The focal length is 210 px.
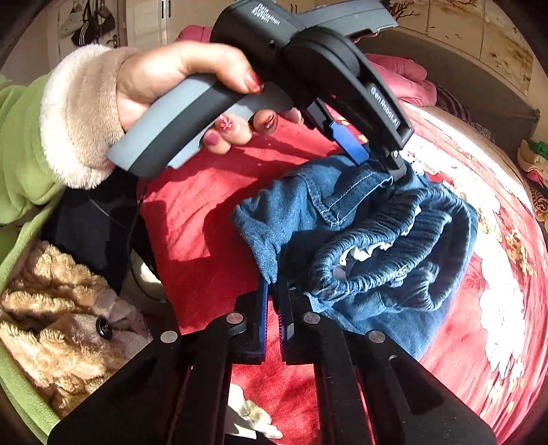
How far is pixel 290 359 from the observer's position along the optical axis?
6.5 centimetres

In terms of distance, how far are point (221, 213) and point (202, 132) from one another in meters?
0.092

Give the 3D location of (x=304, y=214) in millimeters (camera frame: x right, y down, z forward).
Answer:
(21, -7, 137)

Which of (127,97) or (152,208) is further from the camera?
(152,208)

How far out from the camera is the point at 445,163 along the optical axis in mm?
285

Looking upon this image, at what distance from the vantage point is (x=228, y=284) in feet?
0.513

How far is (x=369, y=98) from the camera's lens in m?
0.082

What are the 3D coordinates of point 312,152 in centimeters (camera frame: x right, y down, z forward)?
(5.1, -9.3, 25.4)

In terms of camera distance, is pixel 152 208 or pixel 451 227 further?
pixel 152 208

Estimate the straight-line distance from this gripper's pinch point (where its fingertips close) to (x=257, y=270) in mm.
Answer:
31

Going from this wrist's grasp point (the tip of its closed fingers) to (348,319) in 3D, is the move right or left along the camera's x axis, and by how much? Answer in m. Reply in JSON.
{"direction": "right", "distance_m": 0.049}

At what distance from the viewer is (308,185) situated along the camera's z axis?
143 millimetres

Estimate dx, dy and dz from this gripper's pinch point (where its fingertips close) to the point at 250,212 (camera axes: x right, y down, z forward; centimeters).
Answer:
(-1.6, -4.5, 1.6)

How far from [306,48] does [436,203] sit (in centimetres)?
13.9

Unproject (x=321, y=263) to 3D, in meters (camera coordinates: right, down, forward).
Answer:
(0.027, 0.021, 0.111)

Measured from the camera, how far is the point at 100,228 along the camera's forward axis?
23.9 centimetres

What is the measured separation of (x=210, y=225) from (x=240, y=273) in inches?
2.28

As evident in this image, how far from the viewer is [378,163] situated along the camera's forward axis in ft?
0.516

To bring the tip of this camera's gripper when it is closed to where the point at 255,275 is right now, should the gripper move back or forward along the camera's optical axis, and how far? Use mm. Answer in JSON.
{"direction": "forward", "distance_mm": 27}

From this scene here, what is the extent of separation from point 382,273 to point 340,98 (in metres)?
0.102

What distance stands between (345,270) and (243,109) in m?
0.115

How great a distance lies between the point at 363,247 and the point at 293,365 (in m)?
0.091

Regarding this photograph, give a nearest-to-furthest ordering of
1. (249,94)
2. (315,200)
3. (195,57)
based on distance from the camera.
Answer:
(195,57) → (249,94) → (315,200)

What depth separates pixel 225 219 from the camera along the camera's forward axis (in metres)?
0.190

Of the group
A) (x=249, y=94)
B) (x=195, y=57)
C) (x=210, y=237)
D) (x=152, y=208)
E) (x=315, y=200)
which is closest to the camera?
(x=195, y=57)

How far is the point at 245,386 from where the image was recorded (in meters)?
0.124

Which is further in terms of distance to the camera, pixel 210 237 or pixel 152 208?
pixel 152 208
